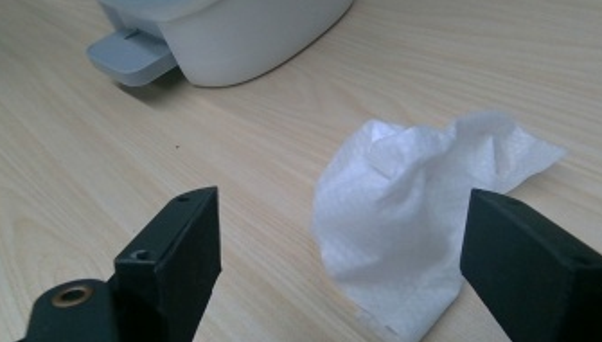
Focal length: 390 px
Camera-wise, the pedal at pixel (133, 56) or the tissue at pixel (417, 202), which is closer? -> tissue
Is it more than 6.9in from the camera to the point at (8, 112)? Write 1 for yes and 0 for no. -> 1
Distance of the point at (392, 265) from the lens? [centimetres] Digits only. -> 14.5
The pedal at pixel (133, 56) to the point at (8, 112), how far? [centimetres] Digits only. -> 12.3
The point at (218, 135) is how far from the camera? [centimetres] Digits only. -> 24.0
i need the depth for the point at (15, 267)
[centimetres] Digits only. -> 19.9
